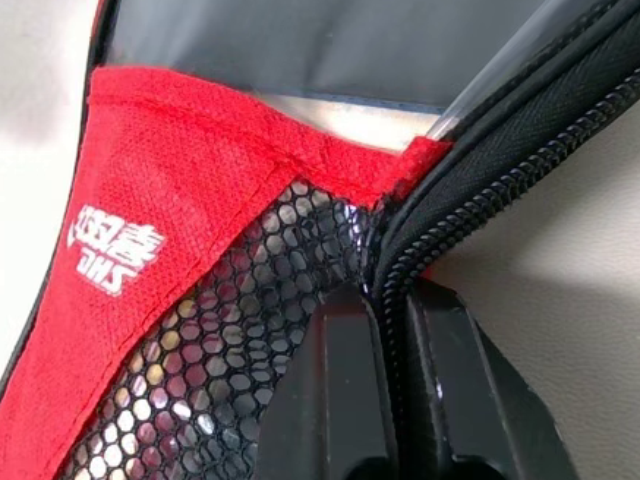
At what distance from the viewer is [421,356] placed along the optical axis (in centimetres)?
7.1

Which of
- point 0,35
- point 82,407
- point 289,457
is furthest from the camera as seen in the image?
point 0,35

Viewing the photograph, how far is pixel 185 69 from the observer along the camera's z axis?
0.495ft

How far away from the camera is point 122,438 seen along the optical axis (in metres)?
0.104

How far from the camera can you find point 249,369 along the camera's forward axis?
98 millimetres

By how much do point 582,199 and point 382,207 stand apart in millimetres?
34

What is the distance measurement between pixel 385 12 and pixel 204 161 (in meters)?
0.049

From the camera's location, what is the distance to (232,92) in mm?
117

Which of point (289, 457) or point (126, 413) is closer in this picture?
point (289, 457)

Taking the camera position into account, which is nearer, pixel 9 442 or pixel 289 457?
pixel 289 457

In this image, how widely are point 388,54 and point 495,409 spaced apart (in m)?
0.079

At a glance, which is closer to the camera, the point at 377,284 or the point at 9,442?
the point at 377,284

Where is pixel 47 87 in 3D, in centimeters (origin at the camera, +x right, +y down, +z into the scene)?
(-9.5, -5.3, 20.0)

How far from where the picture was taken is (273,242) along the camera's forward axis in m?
0.104

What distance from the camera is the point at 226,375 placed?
0.099m

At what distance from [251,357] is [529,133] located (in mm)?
57

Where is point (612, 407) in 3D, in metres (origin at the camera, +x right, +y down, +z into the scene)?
(0.045, 0.026, 0.086)

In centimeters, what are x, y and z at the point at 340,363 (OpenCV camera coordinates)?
(0.3, 1.5, 6.9)

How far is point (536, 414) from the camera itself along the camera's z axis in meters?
0.064

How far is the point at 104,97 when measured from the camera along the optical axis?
0.450ft

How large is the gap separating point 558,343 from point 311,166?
0.171 feet

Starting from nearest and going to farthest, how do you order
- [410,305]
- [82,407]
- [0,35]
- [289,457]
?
[289,457], [410,305], [82,407], [0,35]
